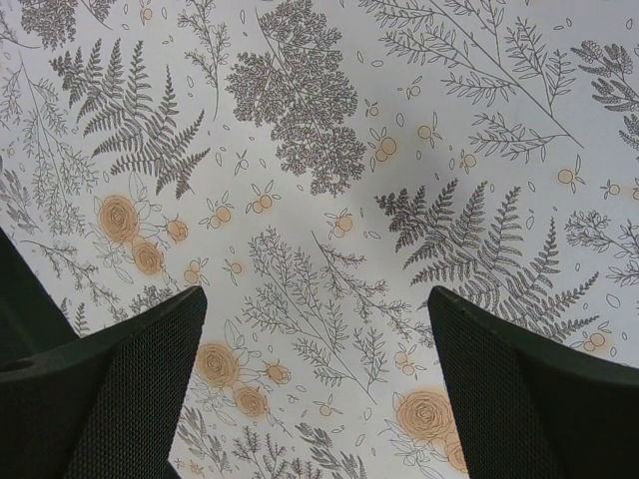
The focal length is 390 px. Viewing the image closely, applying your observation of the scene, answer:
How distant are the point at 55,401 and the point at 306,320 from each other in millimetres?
236

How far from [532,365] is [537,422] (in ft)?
0.035

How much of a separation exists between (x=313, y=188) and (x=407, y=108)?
0.268 feet

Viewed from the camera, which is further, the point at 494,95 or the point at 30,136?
the point at 30,136

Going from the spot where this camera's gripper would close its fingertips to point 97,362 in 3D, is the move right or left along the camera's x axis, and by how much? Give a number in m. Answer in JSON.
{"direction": "left", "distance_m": 0.044}

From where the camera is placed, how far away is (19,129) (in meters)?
0.336

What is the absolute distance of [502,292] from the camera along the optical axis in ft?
0.841

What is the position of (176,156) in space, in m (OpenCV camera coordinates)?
(-0.110, -0.067, 0.300)

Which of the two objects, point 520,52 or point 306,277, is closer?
point 520,52

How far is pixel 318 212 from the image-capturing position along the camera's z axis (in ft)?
0.915

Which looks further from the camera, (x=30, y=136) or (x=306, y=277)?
(x=30, y=136)

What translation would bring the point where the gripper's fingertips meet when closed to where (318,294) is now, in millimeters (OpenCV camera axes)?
(0, 19, 142)

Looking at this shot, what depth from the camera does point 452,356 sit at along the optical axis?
4.86 inches

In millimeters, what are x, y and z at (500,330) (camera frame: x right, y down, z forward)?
(46, 22, 99)

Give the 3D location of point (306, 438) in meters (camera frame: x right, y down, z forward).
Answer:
(-0.011, 0.159, 0.318)

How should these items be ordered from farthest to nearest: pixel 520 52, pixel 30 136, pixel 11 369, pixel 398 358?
1. pixel 30 136
2. pixel 398 358
3. pixel 520 52
4. pixel 11 369

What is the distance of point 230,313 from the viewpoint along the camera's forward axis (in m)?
0.314

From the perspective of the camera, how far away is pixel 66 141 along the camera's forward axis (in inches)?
12.79

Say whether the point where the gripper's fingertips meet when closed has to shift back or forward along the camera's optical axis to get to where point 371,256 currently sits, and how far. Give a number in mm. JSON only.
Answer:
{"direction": "forward", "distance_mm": 126}

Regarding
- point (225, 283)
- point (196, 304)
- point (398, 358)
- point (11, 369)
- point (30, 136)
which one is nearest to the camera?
point (11, 369)

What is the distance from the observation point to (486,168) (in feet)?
0.804

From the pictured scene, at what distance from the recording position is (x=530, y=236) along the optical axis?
0.246 meters

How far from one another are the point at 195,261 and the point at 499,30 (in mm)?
263

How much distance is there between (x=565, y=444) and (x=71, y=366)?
0.091m

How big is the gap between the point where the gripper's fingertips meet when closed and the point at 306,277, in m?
0.142

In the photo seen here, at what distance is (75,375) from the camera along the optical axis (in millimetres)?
71

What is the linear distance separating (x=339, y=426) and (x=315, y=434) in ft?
0.077
